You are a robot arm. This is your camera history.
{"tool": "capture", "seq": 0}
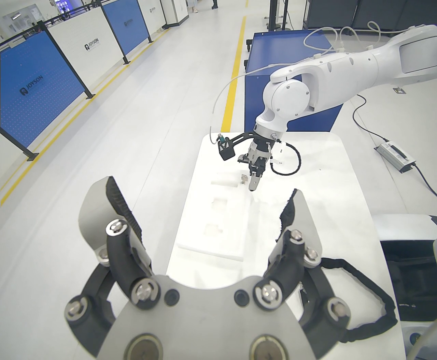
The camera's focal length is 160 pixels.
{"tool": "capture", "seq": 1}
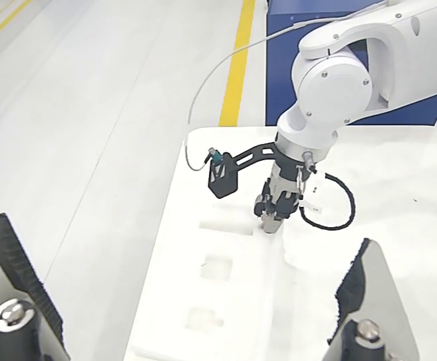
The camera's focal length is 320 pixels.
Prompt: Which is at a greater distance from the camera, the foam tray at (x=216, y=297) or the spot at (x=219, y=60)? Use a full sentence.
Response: Checking the foam tray at (x=216, y=297) against the spot at (x=219, y=60), the farther from the camera turns out to be the spot at (x=219, y=60).

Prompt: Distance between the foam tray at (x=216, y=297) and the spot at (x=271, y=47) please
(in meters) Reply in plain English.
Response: Straight-line distance, the foam tray at (x=216, y=297) to the spot at (x=271, y=47): 0.55 meters.

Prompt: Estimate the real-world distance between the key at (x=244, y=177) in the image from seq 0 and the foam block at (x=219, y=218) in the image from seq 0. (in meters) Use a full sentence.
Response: Measured point to point, the key at (x=244, y=177) in the image from seq 0 and the foam block at (x=219, y=218) in the image from seq 0 are 0.18 meters apart.

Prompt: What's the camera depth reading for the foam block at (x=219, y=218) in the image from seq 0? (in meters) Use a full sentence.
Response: The distance between the lens and the foam block at (x=219, y=218) in the image from seq 0 is 0.51 meters.

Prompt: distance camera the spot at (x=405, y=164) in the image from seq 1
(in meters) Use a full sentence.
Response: The camera sees the spot at (x=405, y=164) in the image from seq 1 at a depth of 0.68 meters.

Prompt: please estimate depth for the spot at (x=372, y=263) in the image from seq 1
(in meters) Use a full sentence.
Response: Measured from the camera, the spot at (x=372, y=263) in the image from seq 1 is 0.11 meters away.

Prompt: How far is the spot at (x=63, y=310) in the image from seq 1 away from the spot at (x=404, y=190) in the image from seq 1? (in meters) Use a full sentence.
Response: Measured point to point, the spot at (x=63, y=310) in the image from seq 1 and the spot at (x=404, y=190) in the image from seq 1 are 1.17 meters apart.

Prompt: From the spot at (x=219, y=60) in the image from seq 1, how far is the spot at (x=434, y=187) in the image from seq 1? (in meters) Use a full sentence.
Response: distance from the spot at (x=219, y=60) in the image from seq 1 to the spot at (x=434, y=187) in the image from seq 1 is roughly 1.80 meters

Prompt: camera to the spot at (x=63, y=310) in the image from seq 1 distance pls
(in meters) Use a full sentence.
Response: The range from the camera to the spot at (x=63, y=310) in the image from seq 1 is 1.14 meters.

